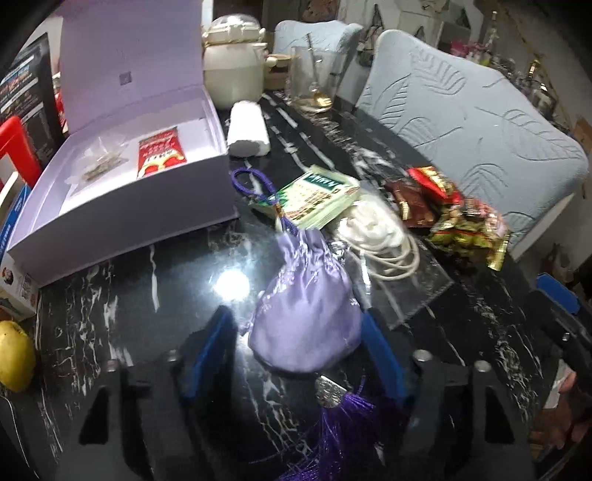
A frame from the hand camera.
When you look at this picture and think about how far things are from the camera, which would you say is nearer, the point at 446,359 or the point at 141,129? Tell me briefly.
Going with the point at 446,359.

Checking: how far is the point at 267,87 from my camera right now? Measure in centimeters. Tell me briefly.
Looks like 36.8cm.

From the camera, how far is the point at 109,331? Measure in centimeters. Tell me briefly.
10.7cm.

